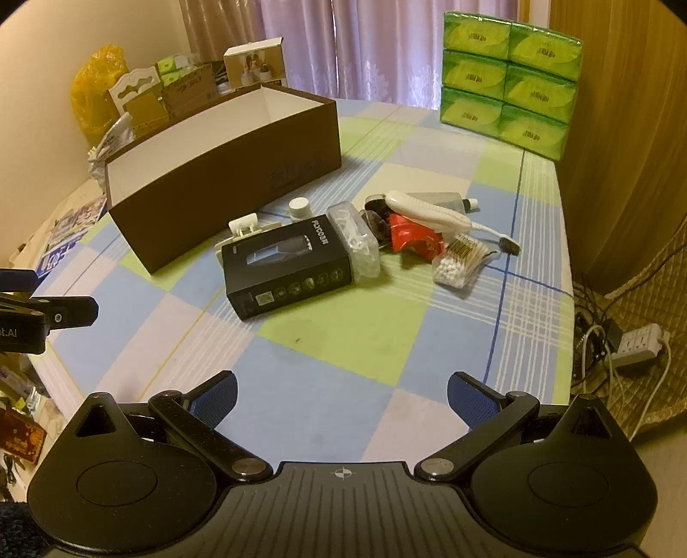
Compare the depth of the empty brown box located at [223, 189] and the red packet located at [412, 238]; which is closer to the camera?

red packet

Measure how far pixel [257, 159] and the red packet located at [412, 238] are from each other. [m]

0.233

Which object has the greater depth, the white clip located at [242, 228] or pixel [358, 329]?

white clip located at [242, 228]

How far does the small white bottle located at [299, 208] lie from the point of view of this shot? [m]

0.374

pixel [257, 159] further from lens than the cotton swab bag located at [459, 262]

yes

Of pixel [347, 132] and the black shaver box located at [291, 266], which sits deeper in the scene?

pixel [347, 132]

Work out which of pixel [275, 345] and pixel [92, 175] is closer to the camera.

pixel [275, 345]

